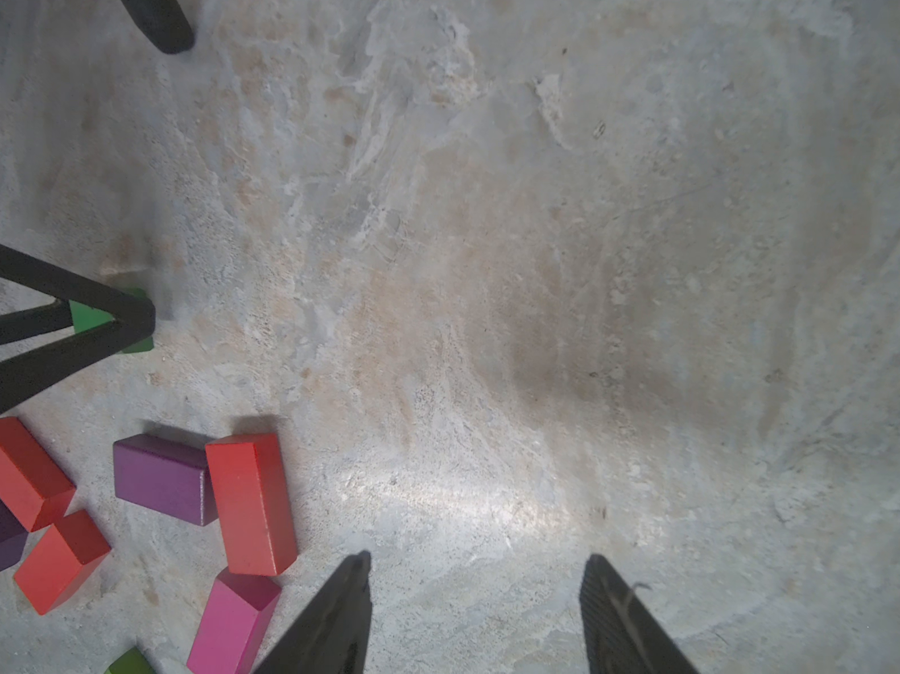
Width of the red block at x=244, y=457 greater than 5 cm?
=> no
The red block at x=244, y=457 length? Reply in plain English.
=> 6.3 cm, roughly.
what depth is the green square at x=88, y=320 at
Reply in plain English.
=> It's 17.7 cm away.
